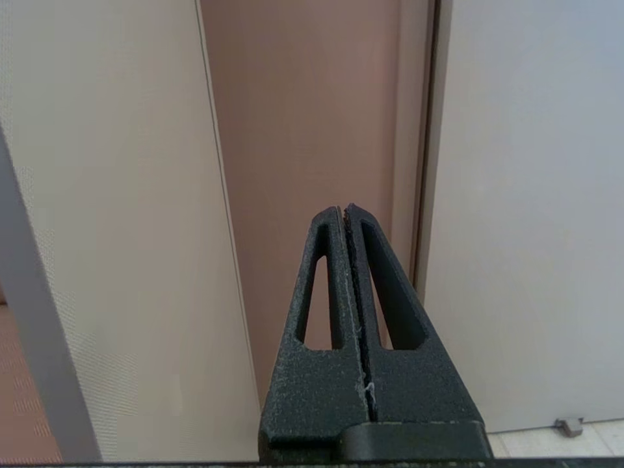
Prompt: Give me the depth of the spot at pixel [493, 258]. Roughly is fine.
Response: 25 inches

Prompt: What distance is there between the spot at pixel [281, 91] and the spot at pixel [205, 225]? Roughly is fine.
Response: 10 inches

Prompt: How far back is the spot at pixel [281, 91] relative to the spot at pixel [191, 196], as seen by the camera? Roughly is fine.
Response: 8 inches

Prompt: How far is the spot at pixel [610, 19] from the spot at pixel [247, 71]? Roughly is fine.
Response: 17 inches

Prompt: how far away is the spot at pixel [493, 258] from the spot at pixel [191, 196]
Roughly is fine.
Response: 19 inches

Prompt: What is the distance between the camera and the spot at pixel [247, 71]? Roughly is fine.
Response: 21 inches

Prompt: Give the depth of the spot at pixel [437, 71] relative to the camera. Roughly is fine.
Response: 21 inches

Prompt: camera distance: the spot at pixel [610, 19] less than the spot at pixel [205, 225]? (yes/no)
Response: no

